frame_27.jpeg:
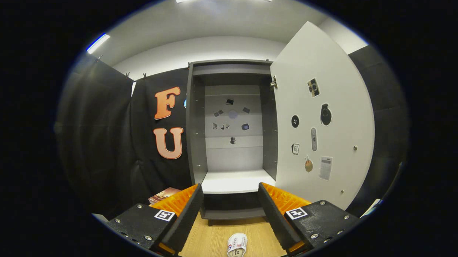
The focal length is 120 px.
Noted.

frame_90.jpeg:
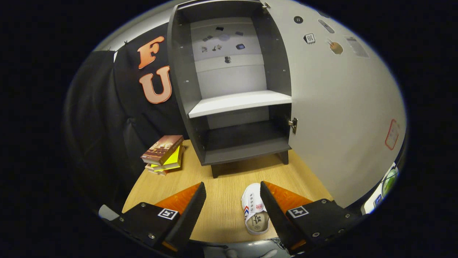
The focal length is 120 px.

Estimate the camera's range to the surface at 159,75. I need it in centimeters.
57

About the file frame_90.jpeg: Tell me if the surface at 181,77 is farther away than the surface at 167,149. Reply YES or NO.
NO

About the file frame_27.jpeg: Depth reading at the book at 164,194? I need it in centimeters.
60

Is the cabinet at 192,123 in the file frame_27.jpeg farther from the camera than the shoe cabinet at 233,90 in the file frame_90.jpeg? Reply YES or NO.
NO

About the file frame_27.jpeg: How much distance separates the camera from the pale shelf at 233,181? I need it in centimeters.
49

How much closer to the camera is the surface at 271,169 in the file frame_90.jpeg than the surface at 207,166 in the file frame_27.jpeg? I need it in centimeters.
19

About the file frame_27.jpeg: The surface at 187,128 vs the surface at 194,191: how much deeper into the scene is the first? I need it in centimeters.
28

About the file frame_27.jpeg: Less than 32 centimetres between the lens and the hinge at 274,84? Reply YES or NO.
NO

